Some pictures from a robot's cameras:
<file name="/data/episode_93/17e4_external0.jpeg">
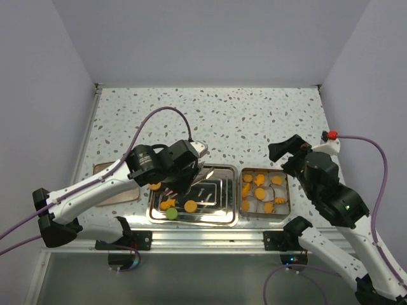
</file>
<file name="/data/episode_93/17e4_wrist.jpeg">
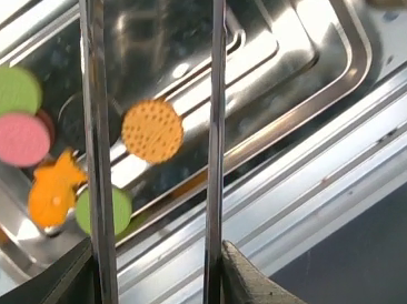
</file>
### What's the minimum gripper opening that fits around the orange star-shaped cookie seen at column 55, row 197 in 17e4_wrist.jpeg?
3.4 centimeters

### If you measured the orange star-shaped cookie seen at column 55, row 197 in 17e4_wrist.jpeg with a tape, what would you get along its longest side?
6.4 centimeters

